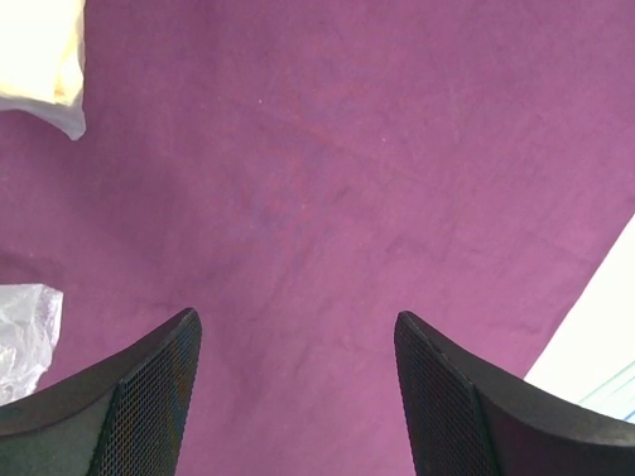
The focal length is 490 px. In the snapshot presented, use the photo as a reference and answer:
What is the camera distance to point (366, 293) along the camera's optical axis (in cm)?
30.1

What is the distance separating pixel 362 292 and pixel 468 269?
77 millimetres

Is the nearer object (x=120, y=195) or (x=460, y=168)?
(x=120, y=195)

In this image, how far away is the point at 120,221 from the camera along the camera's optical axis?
229 mm

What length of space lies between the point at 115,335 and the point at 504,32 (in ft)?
0.846

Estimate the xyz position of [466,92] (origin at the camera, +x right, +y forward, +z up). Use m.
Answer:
(0.080, 0.270, 0.078)

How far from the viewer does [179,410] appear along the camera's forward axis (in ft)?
0.394

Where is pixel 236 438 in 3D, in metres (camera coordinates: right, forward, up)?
(-0.052, 0.311, -0.129)

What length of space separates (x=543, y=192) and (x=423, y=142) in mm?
103

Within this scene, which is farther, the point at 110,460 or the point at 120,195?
the point at 120,195

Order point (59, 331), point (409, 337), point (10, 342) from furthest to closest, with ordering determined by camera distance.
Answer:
point (59, 331)
point (10, 342)
point (409, 337)

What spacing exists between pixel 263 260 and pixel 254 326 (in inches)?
1.65

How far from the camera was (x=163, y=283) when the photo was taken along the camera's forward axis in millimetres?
249

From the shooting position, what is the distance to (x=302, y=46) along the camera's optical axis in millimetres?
227

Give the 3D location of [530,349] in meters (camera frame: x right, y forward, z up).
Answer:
(0.166, 0.384, -0.086)

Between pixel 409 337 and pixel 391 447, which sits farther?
pixel 391 447

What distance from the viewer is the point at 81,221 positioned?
22.2 centimetres

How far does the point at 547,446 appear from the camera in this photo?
0.188 ft

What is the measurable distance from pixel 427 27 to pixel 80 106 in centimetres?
16.6

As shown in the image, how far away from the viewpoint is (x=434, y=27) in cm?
24.8

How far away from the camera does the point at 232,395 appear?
296 millimetres

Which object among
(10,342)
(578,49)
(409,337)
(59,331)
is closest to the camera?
(409,337)
